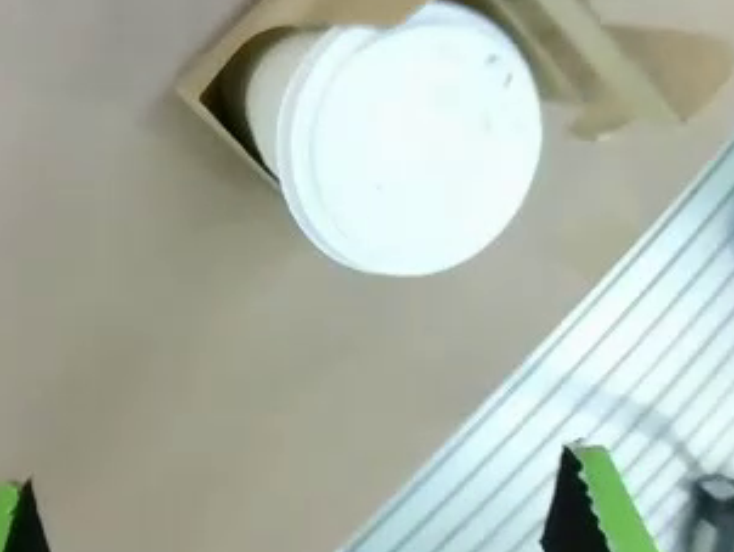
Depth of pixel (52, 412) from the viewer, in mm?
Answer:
Roughly 439 millimetres from the viewpoint.
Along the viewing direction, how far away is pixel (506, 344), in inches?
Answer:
Maybe 20.3 inches.
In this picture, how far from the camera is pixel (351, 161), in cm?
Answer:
The depth is 27.3 centimetres.
